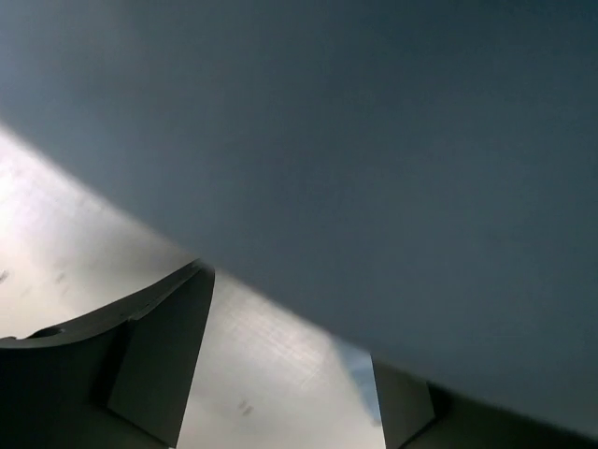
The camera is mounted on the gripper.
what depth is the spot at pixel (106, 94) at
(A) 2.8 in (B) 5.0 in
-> B
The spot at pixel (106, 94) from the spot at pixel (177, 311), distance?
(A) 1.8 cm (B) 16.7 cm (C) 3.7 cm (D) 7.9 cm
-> D
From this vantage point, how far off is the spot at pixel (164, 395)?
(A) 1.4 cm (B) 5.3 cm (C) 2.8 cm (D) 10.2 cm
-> D
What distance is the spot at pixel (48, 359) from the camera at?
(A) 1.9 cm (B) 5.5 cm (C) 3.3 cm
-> B
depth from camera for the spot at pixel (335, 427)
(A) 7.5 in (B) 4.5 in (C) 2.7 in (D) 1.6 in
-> A
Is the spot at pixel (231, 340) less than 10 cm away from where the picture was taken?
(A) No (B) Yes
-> A
